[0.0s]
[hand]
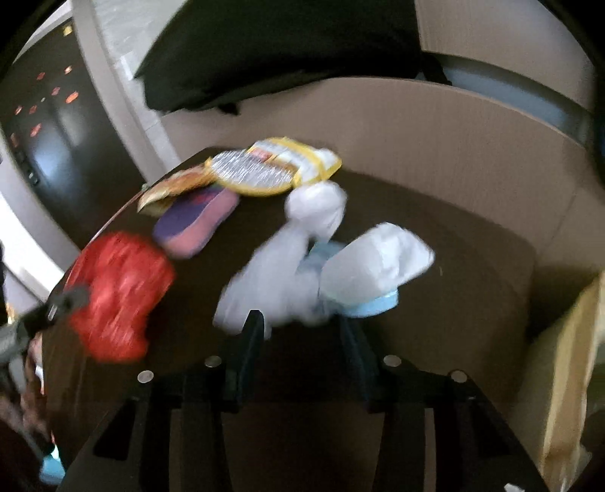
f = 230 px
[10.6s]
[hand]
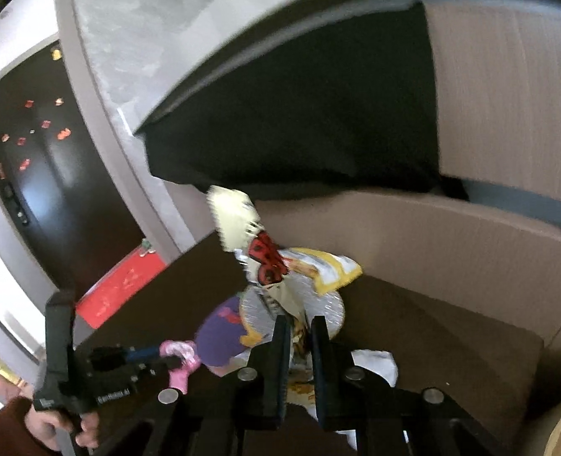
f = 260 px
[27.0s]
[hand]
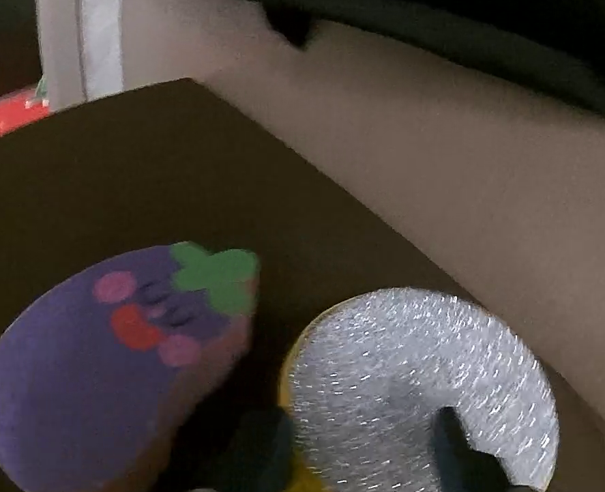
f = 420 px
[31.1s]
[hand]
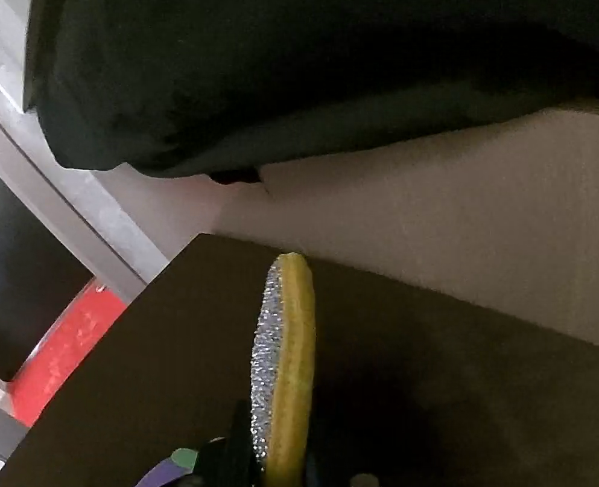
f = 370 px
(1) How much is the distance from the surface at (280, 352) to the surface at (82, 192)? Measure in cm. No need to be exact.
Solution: 64 cm or so.
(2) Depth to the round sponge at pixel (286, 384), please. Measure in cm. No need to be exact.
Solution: 8 cm.
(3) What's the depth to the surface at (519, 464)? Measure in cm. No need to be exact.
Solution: Its depth is about 11 cm.
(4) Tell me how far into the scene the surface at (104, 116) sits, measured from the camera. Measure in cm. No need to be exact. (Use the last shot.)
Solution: Depth: 25 cm.
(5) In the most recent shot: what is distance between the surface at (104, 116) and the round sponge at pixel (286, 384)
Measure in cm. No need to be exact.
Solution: 26 cm
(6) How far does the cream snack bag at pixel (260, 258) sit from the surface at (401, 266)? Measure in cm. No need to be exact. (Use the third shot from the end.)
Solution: Approximately 18 cm.
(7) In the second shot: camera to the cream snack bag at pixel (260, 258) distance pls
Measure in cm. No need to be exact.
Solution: The cream snack bag at pixel (260, 258) sits about 15 cm away.
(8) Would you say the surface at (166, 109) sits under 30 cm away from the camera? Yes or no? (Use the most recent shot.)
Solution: yes
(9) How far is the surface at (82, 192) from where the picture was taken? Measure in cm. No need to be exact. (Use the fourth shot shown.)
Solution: Somewhere near 59 cm.
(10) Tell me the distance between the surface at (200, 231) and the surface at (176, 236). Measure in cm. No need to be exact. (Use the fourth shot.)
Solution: roughly 11 cm
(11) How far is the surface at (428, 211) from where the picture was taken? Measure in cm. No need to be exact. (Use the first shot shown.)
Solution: Close to 19 cm.
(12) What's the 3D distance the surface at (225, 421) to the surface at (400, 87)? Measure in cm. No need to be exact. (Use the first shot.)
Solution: Looks like 28 cm.
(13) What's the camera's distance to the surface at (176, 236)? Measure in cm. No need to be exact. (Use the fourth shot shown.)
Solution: Its depth is about 52 cm.
